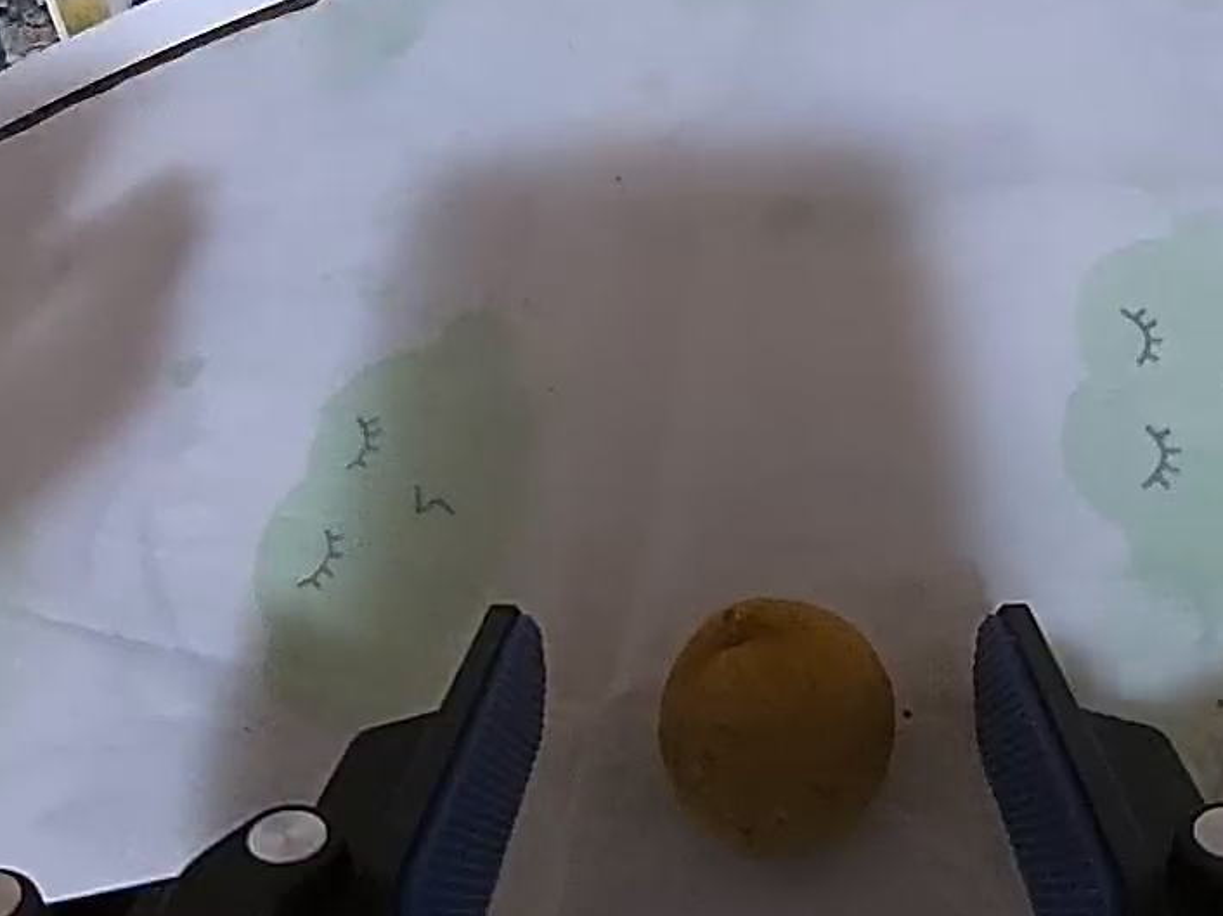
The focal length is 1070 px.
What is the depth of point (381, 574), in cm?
15.0
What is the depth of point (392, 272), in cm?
19.2
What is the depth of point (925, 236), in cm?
17.4
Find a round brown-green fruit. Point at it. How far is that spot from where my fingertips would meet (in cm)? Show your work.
Where the fingertips would meet: at (755, 657), depth: about 12.9 cm
Round brown-green fruit: at (775, 728), depth: about 10.8 cm
Forward = object depth - fingertip depth = 10.8 - 12.9 = -2.1 cm
Right of the fingertips: about 0.2 cm
Down from the fingertips: about 0.2 cm
Distance = sqrt(forward^2 + right^2 + down^2) = sqrt((-2.1)^2 + 0.2^2 + 0.2^2) = 2.1 cm
